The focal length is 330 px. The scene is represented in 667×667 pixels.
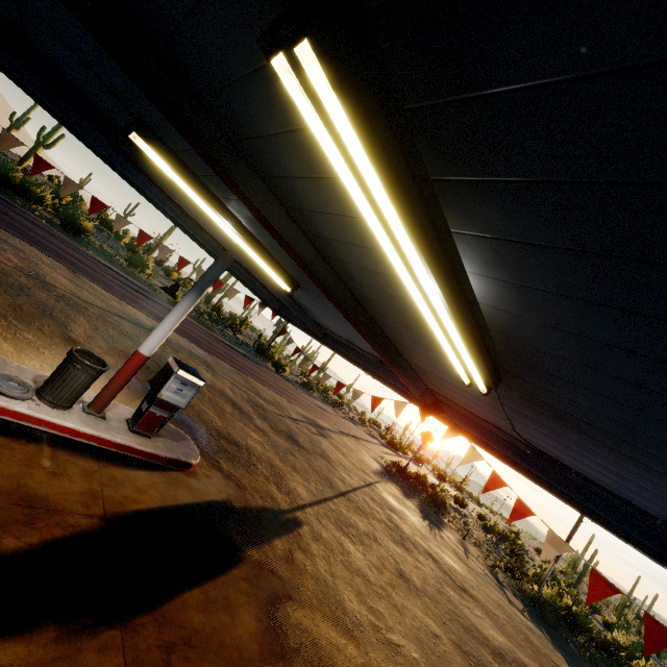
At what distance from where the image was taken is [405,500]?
69.7ft

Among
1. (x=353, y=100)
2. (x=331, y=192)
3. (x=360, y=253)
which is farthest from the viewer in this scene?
(x=360, y=253)

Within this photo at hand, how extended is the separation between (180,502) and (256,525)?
1.96 metres

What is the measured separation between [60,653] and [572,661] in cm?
2172

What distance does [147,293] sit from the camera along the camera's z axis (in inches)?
888

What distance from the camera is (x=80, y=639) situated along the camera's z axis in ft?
10.2

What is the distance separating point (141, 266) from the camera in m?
26.3

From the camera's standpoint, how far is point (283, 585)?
5992mm

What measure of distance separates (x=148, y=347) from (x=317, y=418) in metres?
21.1

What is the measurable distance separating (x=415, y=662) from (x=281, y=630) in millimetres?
3584

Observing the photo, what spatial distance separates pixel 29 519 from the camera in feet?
12.4

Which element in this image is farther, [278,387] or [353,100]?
[278,387]

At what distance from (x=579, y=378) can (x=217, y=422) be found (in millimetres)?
10339

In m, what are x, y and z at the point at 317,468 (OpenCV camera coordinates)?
(-0.68, 5.67, 14.00)

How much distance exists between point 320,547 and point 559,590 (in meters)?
36.6

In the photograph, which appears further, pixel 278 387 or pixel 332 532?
pixel 278 387

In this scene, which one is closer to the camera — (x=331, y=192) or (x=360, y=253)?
(x=331, y=192)

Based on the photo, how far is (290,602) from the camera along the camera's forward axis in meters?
5.70

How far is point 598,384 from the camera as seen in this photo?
206 centimetres

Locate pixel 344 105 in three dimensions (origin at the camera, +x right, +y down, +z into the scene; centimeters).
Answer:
(4, -91, 134)

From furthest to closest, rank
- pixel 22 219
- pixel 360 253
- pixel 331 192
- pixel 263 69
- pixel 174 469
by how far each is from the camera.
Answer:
pixel 22 219, pixel 174 469, pixel 360 253, pixel 331 192, pixel 263 69

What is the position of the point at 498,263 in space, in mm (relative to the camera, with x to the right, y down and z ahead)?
(854, -364, 1725)

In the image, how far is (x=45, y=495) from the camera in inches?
165
